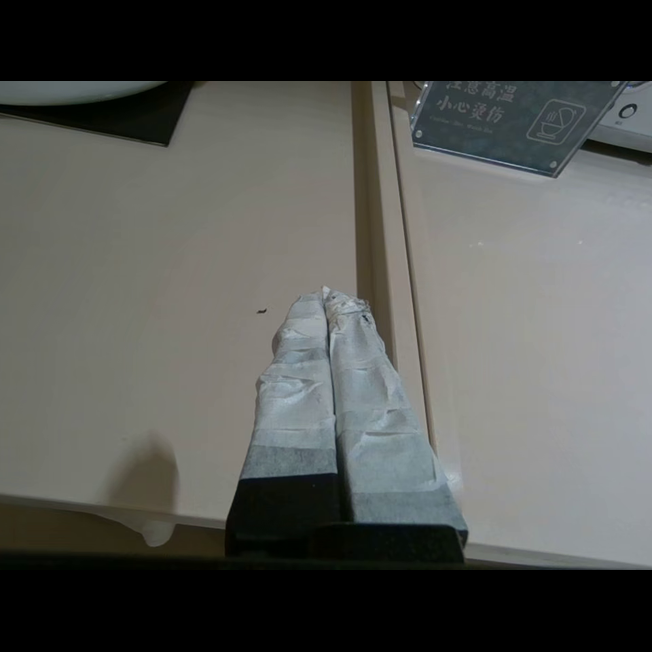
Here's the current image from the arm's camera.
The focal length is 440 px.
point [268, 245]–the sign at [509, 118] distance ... 9.5 inches
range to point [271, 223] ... 12.6 inches
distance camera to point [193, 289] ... 10.8 inches
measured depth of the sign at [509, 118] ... 15.1 inches
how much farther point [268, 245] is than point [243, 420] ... 3.0 inches
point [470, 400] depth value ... 10.7 inches
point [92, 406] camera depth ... 8.6 inches
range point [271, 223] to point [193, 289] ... 3.2 inches
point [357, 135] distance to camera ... 15.9 inches
